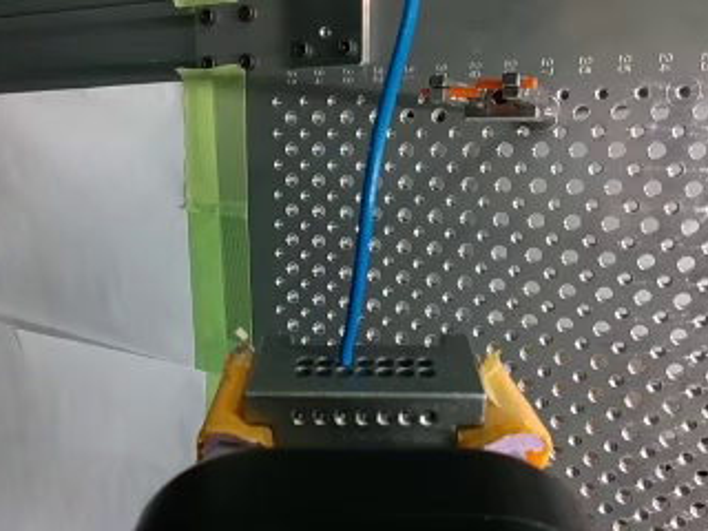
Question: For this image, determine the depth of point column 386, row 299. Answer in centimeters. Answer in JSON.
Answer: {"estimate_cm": 43.2}

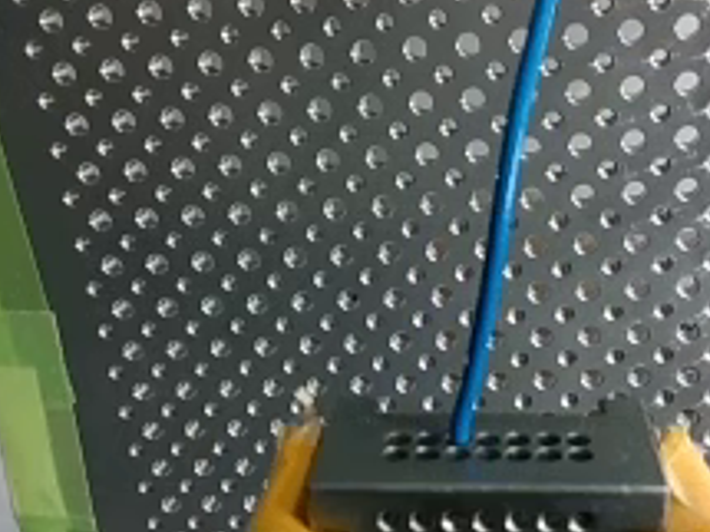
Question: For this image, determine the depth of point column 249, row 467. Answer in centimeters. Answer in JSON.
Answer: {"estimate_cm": 46.4}

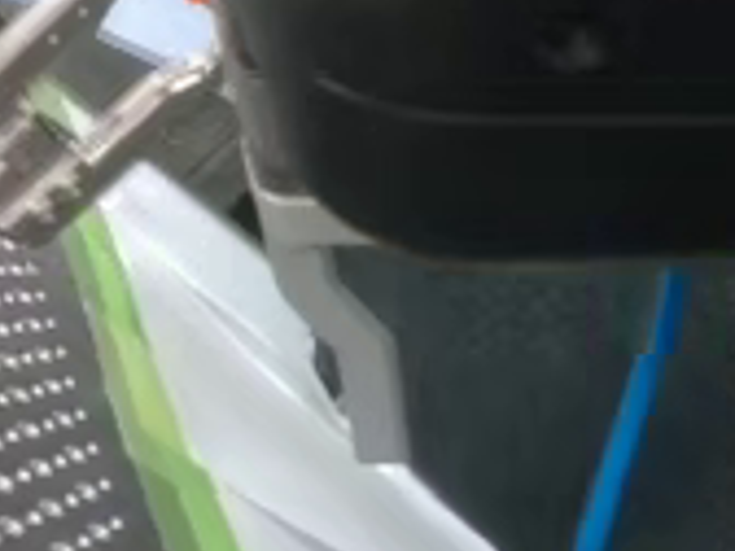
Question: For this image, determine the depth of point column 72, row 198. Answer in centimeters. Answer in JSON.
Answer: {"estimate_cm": 25.6}

